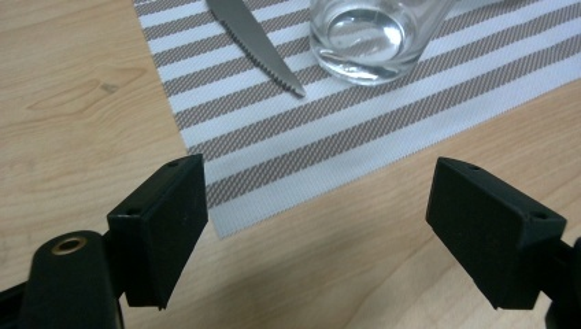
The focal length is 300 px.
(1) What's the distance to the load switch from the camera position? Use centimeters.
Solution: load switch not found
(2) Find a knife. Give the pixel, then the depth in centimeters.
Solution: (256, 41), 17.4 cm
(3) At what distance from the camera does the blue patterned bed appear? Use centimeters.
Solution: not visible
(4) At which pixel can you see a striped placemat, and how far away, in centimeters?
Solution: (288, 137), 15.0 cm
